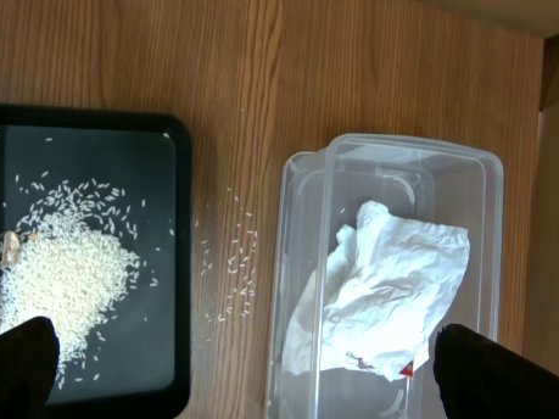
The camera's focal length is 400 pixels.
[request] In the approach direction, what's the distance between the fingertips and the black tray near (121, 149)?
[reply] Roughly 0.286 m
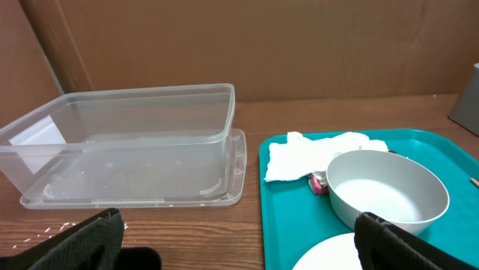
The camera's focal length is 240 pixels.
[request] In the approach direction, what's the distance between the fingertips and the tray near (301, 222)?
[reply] Roughly 0.143 m
